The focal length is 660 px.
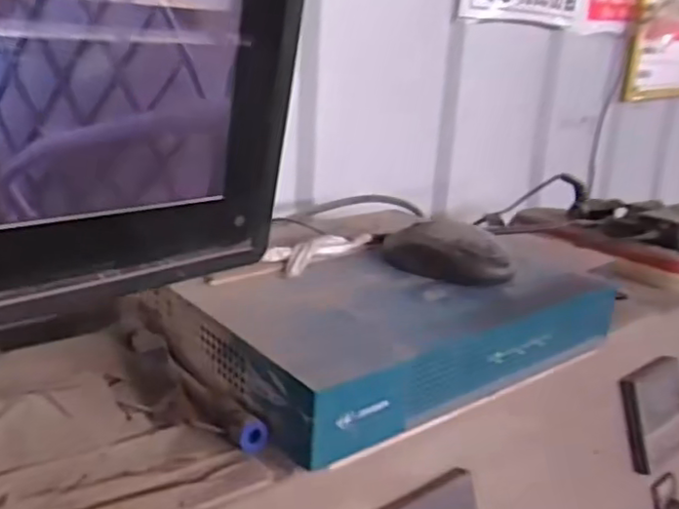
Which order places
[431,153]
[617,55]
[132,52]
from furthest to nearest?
[617,55] > [431,153] > [132,52]

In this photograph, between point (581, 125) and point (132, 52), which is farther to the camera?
point (581, 125)

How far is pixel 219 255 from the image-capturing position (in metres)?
0.35

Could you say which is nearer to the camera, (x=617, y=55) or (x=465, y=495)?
(x=465, y=495)

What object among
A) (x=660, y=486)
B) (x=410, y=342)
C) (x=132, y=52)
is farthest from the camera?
(x=660, y=486)

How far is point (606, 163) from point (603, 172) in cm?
1.5

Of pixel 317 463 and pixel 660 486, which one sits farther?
pixel 660 486

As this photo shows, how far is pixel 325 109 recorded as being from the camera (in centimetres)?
86.7

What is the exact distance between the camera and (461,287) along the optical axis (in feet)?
1.38

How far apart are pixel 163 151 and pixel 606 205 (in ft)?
1.64

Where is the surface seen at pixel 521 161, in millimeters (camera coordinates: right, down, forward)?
(256, -131, 934)

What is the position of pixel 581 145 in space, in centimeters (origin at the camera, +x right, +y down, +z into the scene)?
(37.2, -16.7, 101.8)

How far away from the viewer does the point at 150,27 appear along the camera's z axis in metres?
0.27

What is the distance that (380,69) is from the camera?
2.675 ft

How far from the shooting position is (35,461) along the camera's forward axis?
11.28 inches

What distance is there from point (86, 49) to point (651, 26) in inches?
35.29

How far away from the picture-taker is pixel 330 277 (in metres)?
0.42

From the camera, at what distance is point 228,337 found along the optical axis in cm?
34.7

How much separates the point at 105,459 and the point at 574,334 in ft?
0.93

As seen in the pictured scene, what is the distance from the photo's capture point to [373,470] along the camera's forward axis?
1.144 feet

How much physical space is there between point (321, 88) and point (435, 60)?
16.5 centimetres

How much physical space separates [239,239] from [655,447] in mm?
349

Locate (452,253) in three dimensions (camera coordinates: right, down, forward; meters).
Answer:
(0.072, -0.001, 0.421)
